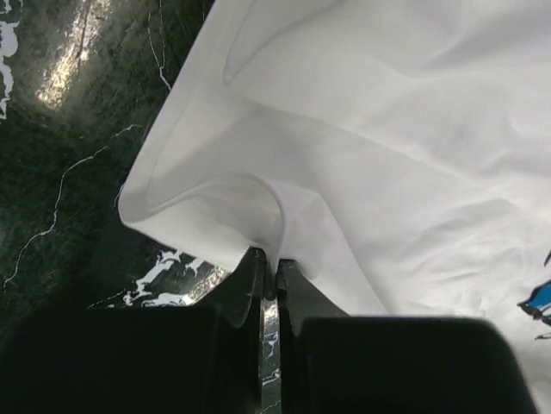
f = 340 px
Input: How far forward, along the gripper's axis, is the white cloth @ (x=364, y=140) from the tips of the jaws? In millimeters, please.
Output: Approximately 45mm
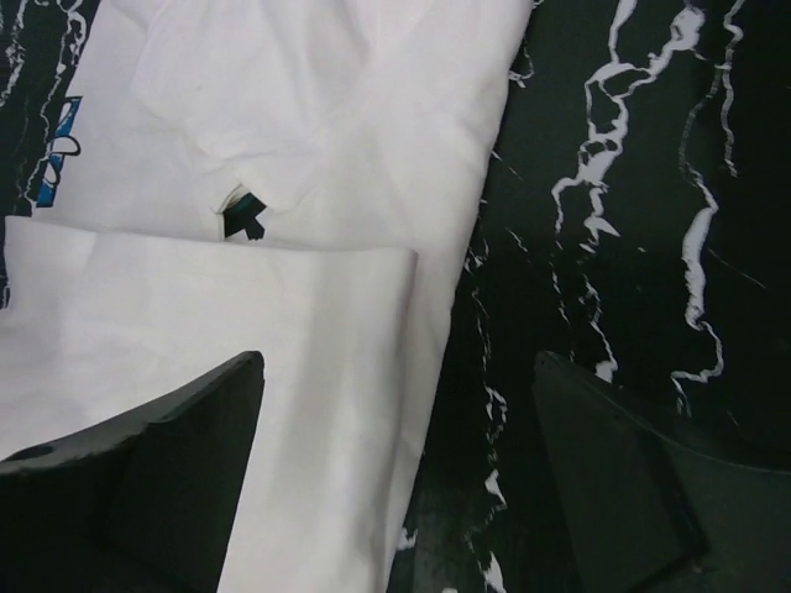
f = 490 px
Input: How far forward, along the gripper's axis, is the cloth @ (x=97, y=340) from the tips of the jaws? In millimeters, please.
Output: Approximately 59mm
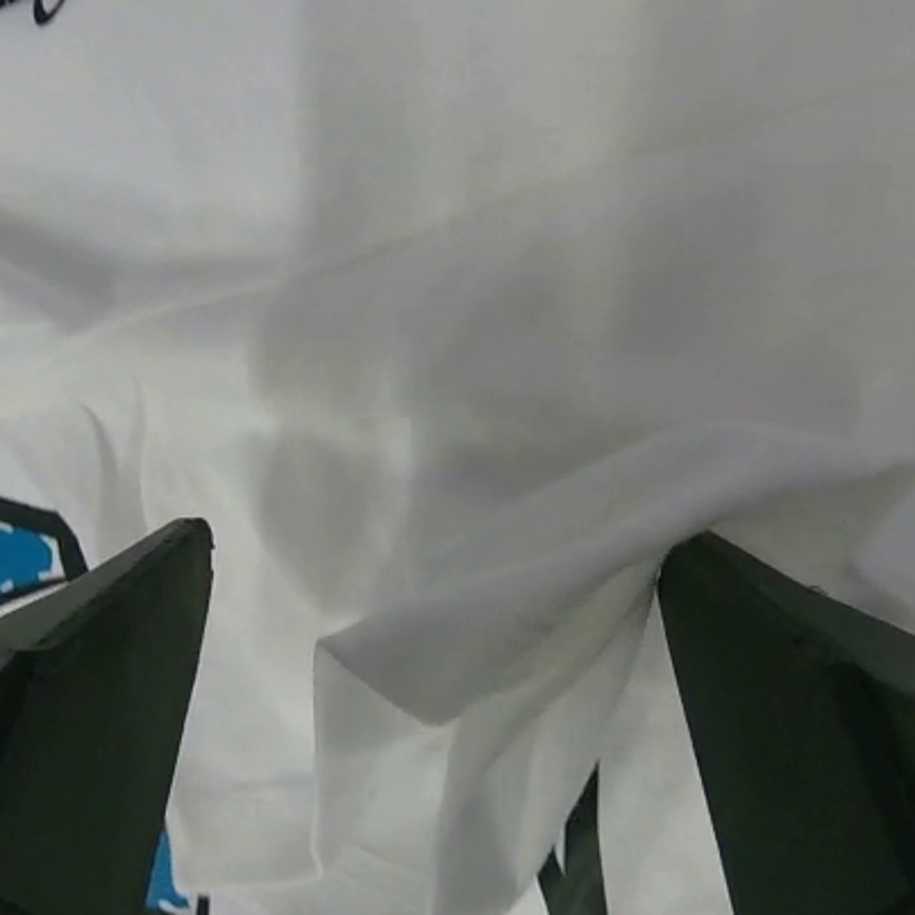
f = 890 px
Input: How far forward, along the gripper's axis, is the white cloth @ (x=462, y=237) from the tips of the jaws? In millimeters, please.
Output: Approximately 56mm
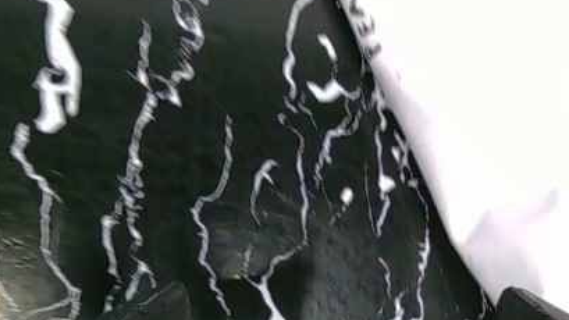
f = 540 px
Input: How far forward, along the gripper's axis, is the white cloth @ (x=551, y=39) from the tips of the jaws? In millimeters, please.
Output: Approximately 179mm
